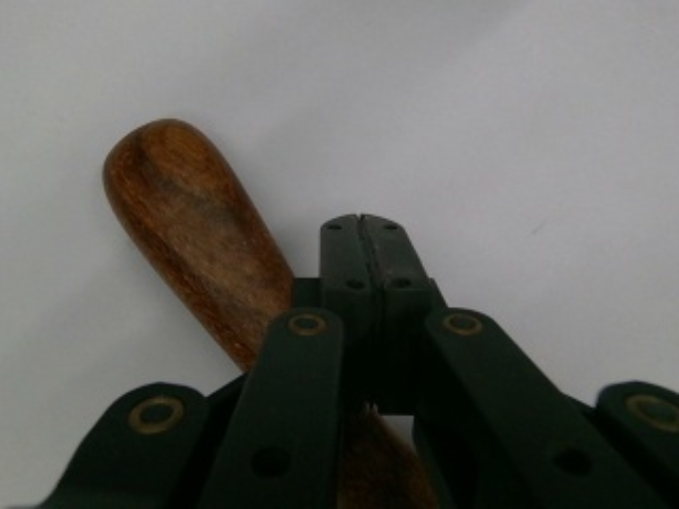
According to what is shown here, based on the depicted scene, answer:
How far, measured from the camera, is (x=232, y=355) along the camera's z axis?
0.098 metres

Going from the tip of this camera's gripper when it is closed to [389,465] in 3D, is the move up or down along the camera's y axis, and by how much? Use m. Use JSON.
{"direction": "down", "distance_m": 0.040}

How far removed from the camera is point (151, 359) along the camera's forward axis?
12.0cm

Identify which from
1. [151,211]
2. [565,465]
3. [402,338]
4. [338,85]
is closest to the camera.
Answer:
[565,465]

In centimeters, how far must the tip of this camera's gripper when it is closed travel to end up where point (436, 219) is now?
2.9

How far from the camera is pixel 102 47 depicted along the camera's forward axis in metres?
0.129

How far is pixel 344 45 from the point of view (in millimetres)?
134

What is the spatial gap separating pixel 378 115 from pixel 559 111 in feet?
0.174

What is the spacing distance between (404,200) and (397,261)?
0.043 metres

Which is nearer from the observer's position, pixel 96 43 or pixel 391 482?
pixel 391 482

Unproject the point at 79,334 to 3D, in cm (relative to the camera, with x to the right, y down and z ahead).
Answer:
(-6.9, 2.1, 11.9)

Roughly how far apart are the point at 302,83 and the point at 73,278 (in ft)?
0.272

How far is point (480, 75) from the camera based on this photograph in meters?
0.135

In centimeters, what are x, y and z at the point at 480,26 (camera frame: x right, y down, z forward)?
(4.2, -6.8, 13.7)

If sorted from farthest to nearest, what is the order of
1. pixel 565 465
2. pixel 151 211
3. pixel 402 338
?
pixel 151 211
pixel 402 338
pixel 565 465

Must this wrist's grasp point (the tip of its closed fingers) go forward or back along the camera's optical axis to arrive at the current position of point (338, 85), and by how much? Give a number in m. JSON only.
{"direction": "forward", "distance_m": 0.020}

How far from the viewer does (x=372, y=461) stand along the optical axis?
0.090 meters

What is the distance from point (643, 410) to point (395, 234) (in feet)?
0.181

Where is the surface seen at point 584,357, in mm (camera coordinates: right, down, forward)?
(67, 28, 128)

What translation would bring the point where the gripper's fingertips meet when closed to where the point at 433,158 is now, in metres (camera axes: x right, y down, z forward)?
(0.020, -0.029, 0.020)

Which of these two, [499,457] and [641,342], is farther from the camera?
[641,342]

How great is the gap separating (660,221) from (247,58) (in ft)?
0.420

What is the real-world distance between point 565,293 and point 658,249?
1.22 inches

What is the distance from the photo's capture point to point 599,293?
0.130 m

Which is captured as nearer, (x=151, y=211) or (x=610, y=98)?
(x=151, y=211)

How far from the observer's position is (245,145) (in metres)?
0.128

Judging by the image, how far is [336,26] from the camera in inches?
5.29
